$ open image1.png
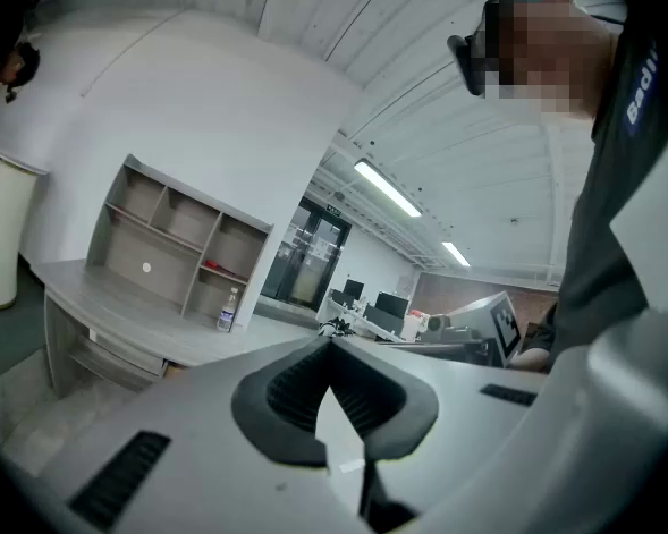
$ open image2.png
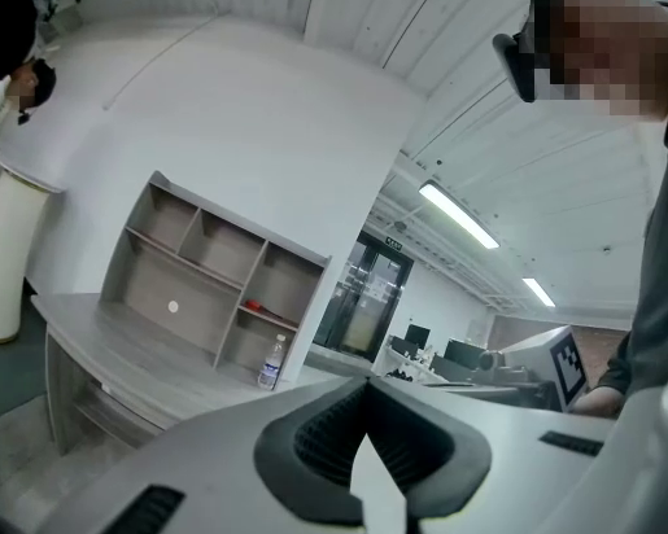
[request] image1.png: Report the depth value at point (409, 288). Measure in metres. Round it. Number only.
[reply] 5.1
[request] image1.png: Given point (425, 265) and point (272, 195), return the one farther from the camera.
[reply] point (425, 265)
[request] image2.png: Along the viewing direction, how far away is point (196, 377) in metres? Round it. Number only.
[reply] 0.5
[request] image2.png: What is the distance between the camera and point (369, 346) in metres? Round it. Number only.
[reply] 3.6
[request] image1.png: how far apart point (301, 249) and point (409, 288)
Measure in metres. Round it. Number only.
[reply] 3.5
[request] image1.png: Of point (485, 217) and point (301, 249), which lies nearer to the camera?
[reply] point (485, 217)
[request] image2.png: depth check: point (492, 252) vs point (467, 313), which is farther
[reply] point (467, 313)
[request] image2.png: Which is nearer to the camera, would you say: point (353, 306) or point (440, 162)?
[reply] point (440, 162)
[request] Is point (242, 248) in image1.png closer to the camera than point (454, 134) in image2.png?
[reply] Yep.
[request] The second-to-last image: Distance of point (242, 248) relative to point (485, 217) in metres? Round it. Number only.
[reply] 3.2
